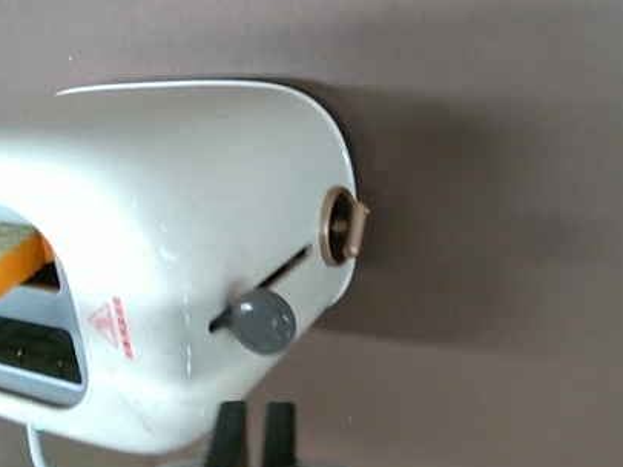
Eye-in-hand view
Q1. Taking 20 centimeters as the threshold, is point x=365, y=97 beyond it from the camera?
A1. Yes

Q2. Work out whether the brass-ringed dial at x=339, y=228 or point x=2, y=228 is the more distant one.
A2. The brass-ringed dial at x=339, y=228

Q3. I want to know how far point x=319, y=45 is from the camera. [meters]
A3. 0.310 meters

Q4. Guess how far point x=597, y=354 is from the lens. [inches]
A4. 11.9 inches

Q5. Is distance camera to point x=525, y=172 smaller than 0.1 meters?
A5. No

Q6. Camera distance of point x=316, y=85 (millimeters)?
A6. 317 millimeters

